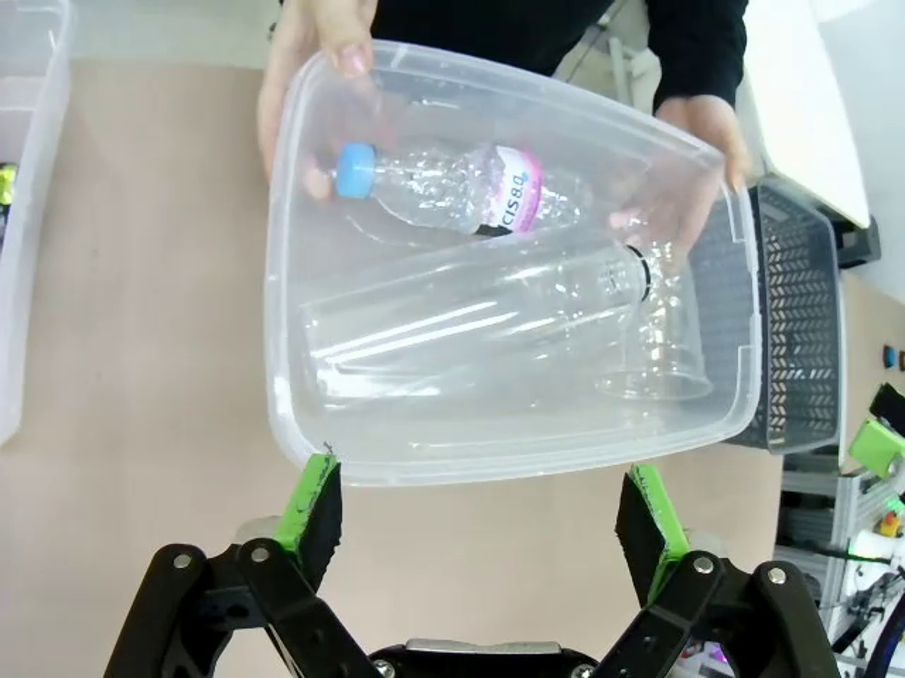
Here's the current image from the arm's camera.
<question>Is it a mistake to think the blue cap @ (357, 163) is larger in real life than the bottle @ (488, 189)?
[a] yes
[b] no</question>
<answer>a</answer>
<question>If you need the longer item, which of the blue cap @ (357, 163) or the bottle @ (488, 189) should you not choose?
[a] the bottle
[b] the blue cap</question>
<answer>b</answer>
